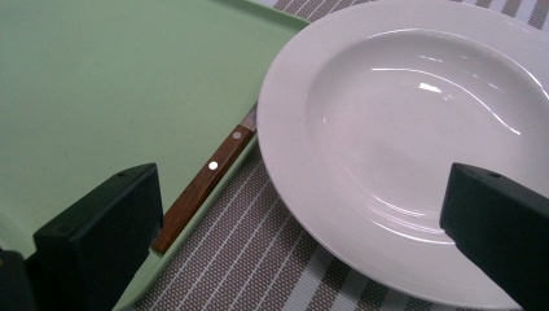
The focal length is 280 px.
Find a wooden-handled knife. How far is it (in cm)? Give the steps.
Location: (185, 206)
Edge pixels: (198, 172), (215, 185)
Apparent size = √((215 − 198)² + (185 − 172)²) = 21 px
Real size ≈ 1.4 cm
Depth = focal length × real size ÷ apparent size = 280 × 1.4 ÷ 21 = 18.7 cm
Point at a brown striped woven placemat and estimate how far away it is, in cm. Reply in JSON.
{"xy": [250, 263], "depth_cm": 17.0}
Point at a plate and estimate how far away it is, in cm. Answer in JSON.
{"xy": [404, 87], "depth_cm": 21.3}
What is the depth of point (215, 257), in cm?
17.3
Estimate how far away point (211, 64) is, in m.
0.249
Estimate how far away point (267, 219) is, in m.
0.182
